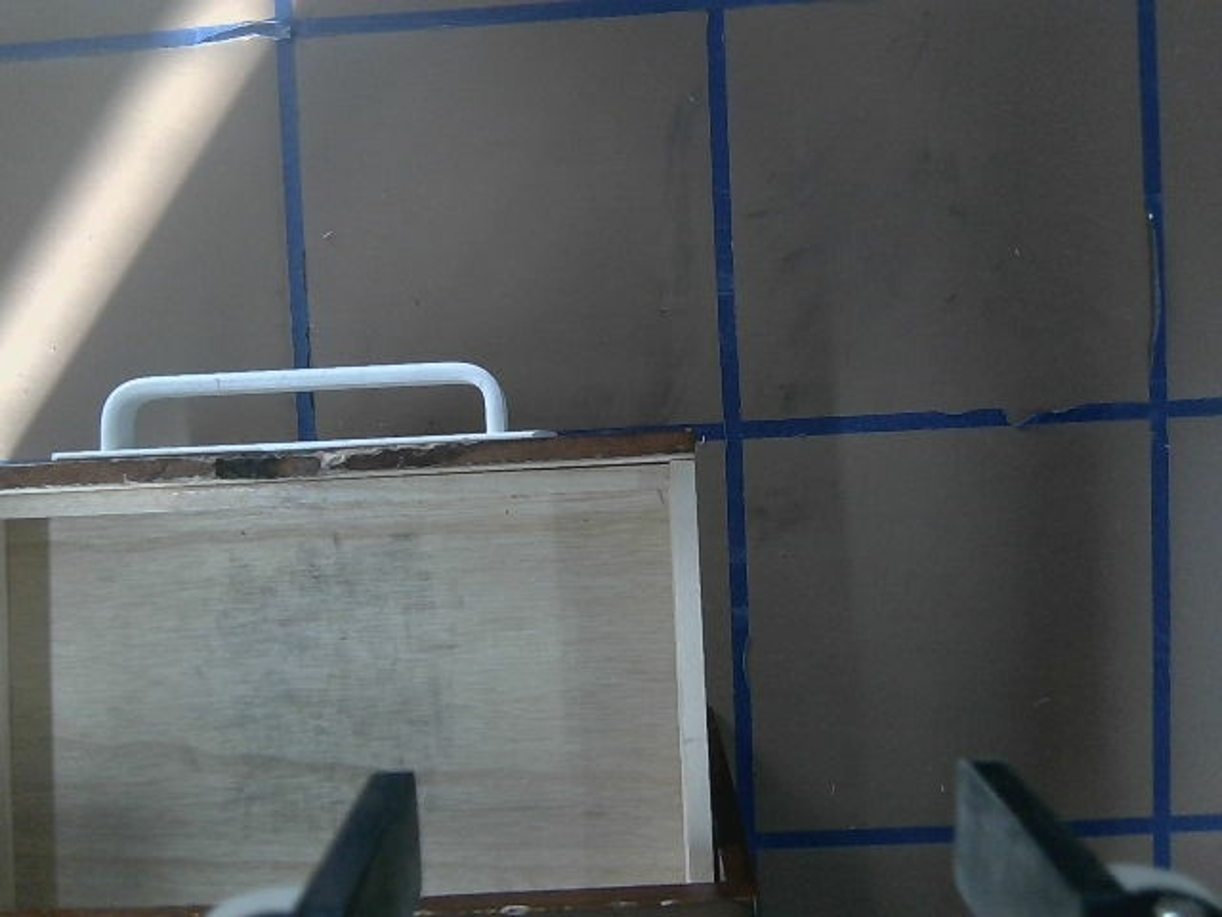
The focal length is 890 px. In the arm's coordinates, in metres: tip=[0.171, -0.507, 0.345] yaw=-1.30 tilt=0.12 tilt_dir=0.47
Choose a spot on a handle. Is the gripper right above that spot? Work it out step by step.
Handle: pixel (125, 402)
Spot straight below the gripper: (660, 598)
Gap right in the picture ≈ -0.216 m
Gap up in the picture ≈ 0.088 m
Picture right, in the arm's axes = (cos(yaw), sin(yaw)) = (cos(-1.30), sin(-1.30)) = (0.267, -0.964)
Picture up, in the arm's axes = (-sin(yaw), cos(yaw)) = (0.964, 0.267)
Move = gap right × picture right + gap up × picture up = -0.216 × (0.267, -0.964) + 0.088 × (0.964, 0.267) = (0.027, 0.232) m
Goal = tip + move = (0.171, -0.507) + (0.027, 0.232) = (0.198, -0.275) m
Length of the move = √(0.027² + 0.232²) = 0.234 m
Lined up (within 0.02 m)? 0.234 ≥ 0.02, so no
